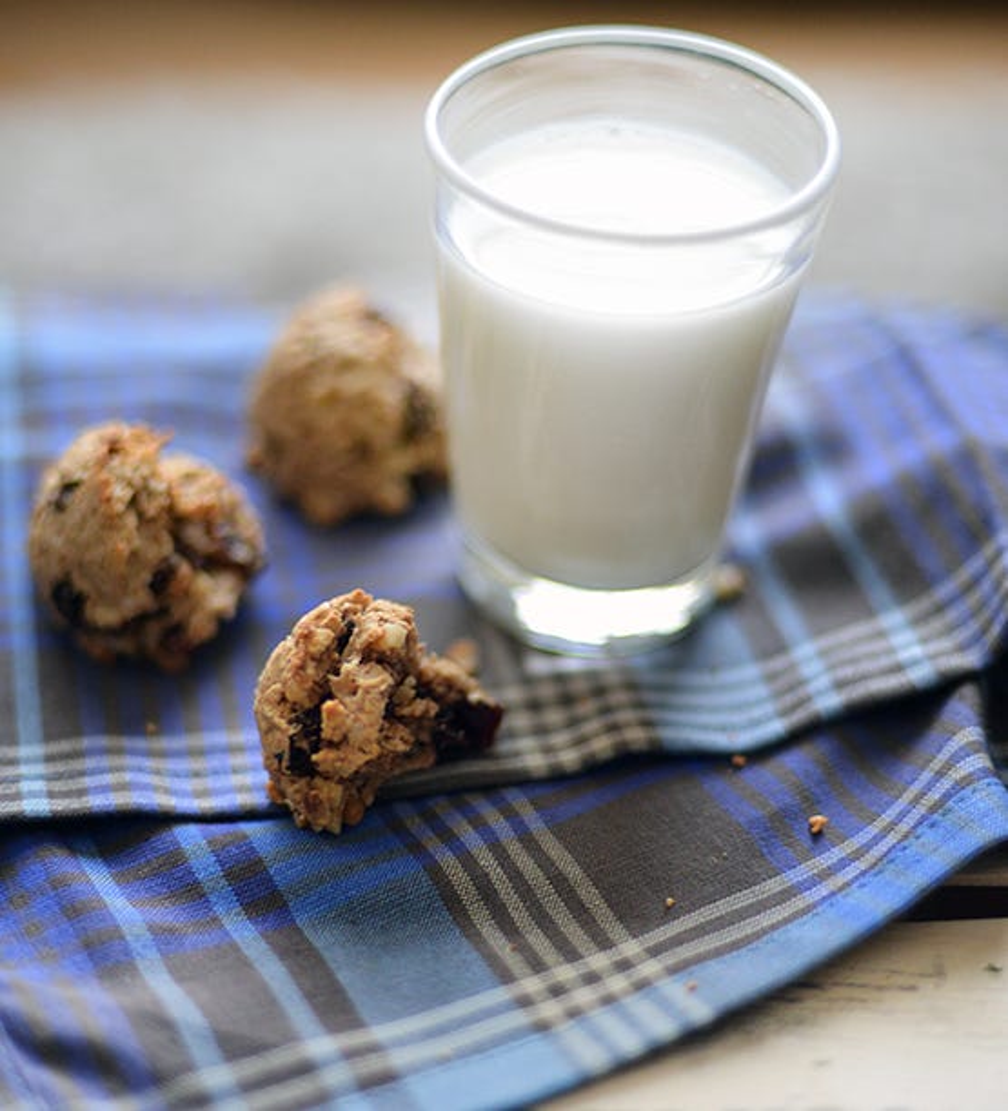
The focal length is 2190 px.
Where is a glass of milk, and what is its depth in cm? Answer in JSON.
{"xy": [612, 311], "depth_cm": 37.6}
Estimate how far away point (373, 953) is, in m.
0.373
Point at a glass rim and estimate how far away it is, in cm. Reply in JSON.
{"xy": [638, 39], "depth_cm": 40.9}
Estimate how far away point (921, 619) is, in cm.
42.9
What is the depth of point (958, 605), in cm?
42.7
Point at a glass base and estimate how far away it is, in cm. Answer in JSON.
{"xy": [582, 607], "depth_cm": 43.1}
